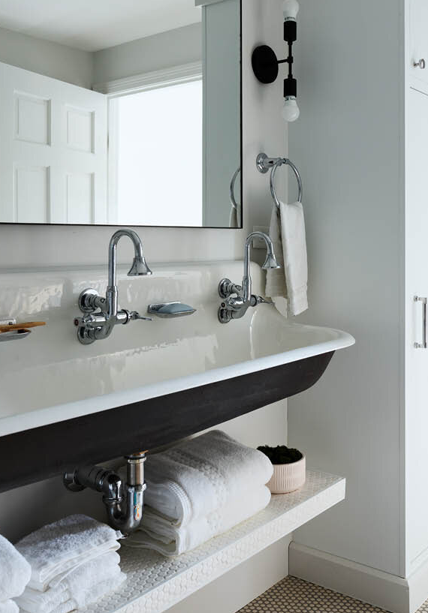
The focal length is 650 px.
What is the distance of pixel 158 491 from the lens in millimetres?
1494

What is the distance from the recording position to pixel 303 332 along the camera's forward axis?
1911 mm

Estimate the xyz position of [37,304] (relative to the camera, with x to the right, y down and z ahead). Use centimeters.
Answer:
(-40, 0, 150)

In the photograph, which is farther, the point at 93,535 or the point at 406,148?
the point at 406,148

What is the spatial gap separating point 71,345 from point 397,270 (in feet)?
3.56

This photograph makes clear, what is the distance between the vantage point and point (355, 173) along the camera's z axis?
216 cm

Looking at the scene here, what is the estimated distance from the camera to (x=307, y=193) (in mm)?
2298

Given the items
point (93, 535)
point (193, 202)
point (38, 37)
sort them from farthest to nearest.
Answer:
point (193, 202)
point (38, 37)
point (93, 535)

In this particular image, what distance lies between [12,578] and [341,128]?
1.69 meters

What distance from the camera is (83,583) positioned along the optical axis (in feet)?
4.16

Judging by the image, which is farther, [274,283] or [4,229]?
[274,283]

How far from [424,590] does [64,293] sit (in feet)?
5.25

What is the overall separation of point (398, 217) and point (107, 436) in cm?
131

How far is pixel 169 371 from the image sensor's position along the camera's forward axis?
175 centimetres

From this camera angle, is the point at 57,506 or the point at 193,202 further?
the point at 193,202

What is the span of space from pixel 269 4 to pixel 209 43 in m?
0.36

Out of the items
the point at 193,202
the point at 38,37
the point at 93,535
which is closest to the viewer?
the point at 93,535

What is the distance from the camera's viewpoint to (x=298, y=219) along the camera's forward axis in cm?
215

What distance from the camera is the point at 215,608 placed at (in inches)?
81.5

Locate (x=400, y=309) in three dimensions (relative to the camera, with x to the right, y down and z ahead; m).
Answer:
(0.60, 0.01, 2.09)

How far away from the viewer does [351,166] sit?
2.17m

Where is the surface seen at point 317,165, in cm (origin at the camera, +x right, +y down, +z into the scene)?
(36, -49, 226)

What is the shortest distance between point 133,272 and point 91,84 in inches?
21.8
